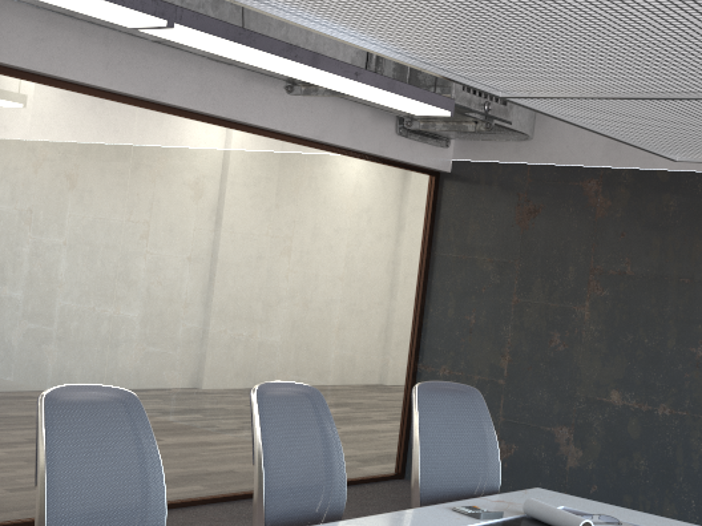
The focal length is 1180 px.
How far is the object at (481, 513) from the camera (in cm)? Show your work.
Endpoints: (452, 508), (503, 517)
Real span: about 19.7 cm
Apparent span = sqrt((503 - 452)^2 + (517 - 508)^2) = 52 px
Distance = focal length * real span / apparent span = 1180 * 19.7 / 52 = 447.0 cm
